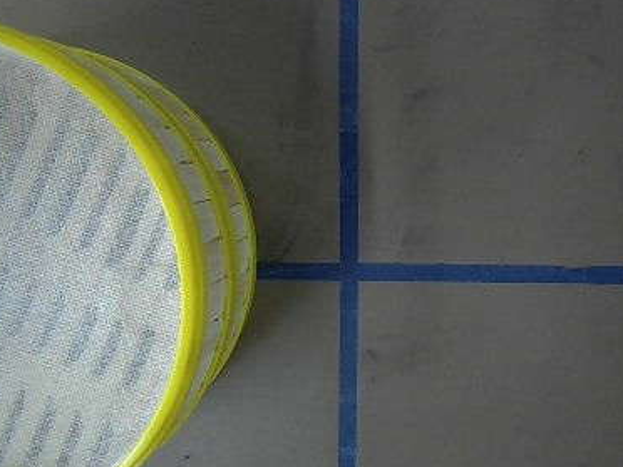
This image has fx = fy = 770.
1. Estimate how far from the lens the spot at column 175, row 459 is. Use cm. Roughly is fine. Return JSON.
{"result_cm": 45}
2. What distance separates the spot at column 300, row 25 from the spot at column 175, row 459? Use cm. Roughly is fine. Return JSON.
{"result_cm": 25}
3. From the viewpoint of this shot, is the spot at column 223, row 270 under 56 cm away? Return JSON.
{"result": true}
